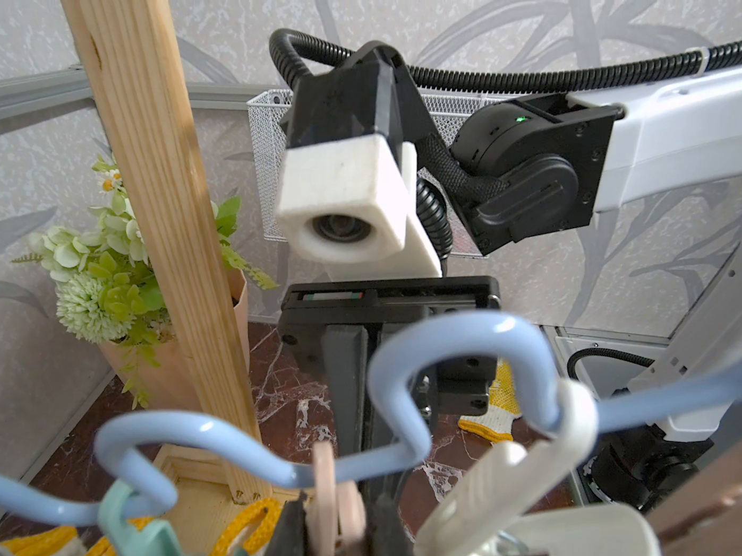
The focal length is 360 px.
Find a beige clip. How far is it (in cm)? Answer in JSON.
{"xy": [335, 513], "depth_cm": 7.3}
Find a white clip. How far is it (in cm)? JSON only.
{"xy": [484, 549], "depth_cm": 8.4}
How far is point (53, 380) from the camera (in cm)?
52.8
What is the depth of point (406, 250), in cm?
13.8
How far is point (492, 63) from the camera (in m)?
0.48
